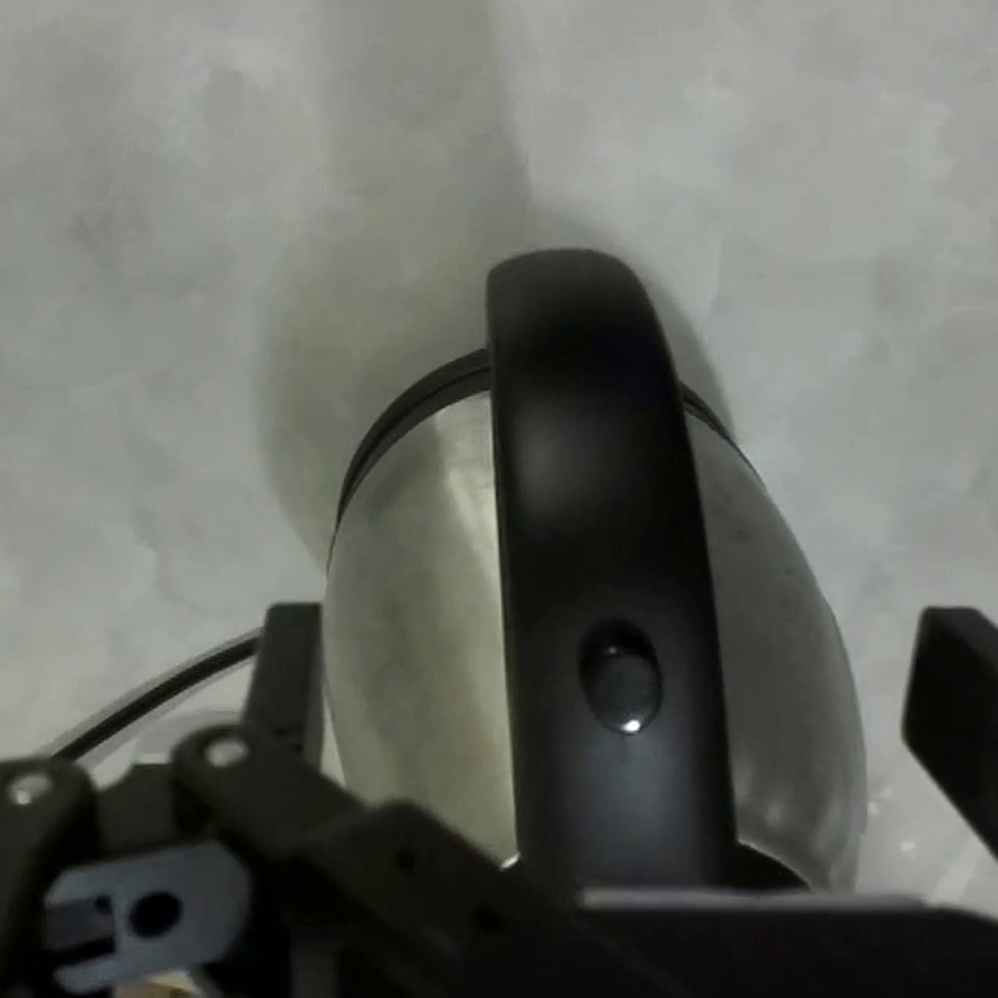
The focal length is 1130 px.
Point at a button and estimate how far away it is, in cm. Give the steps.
Position in the image: (621, 680)
Opposite edges: (601, 629), (641, 730)
Apparent size = √((641 - 601)² + (730 - 629)²) = 109 px
Physical size ≈ 1.9 cm
Distance from the camera = focal length × physical size / apparent size = 1130 × 1.9 / 109 = 19.7 cm
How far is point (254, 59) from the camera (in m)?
0.37
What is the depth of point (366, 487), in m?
0.36
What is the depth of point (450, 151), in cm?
37.9
